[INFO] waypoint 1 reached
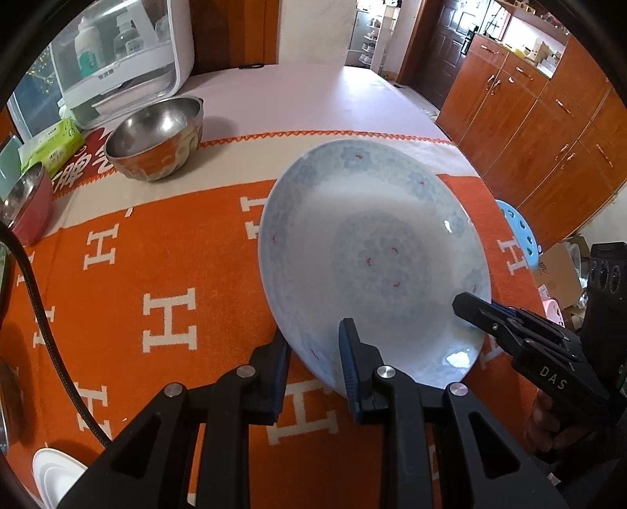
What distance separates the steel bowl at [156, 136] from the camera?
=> 19.3 centimetres
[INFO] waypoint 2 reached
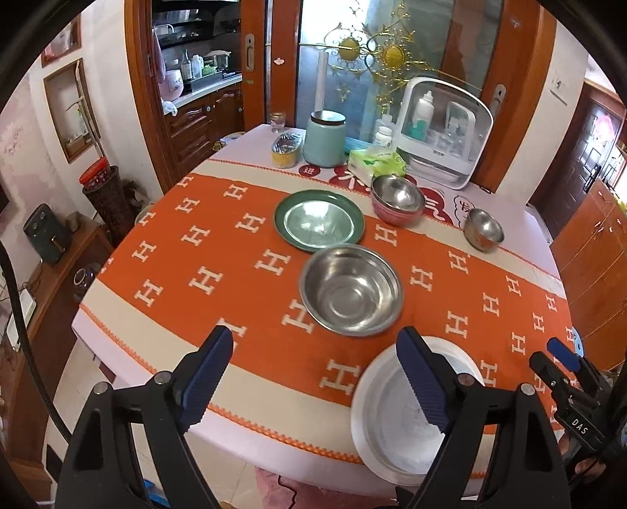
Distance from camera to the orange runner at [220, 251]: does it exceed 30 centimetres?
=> Yes
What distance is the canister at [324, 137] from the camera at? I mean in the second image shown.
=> 53.8 centimetres
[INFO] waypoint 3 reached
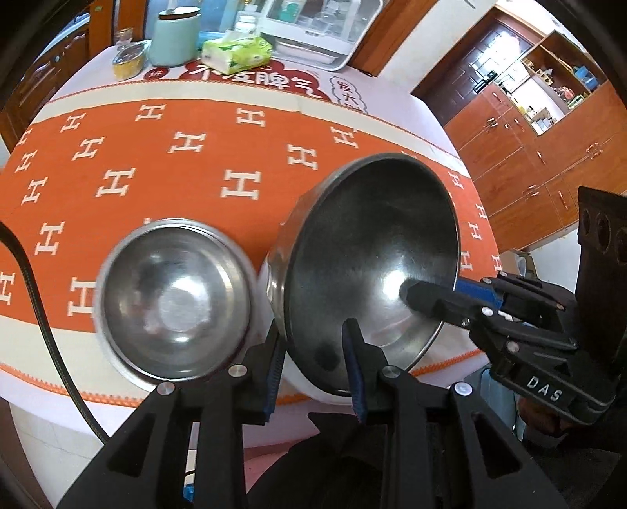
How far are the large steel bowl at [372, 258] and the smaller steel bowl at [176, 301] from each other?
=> 16.6 centimetres
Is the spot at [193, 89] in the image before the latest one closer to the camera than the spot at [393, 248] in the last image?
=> No
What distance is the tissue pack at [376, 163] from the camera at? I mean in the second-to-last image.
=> 53.8 centimetres
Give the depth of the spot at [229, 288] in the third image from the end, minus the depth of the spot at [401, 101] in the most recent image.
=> -43.2 centimetres
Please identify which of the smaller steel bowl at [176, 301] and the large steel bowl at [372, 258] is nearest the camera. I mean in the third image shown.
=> The large steel bowl
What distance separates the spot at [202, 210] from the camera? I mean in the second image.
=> 48.2 centimetres
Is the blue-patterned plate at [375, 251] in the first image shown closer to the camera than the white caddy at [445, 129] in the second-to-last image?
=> Yes
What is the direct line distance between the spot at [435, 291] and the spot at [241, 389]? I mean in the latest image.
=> 11.1 centimetres
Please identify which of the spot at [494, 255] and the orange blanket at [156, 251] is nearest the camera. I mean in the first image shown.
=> The orange blanket at [156, 251]
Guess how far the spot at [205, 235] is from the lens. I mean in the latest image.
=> 19.7 centimetres
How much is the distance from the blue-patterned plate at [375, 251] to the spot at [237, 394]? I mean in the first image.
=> 12.8 centimetres
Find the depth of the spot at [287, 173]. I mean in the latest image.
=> 31.7 centimetres
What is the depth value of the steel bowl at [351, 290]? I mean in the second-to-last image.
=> 38.8 centimetres
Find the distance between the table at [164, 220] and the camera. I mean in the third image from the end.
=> 18.4 centimetres
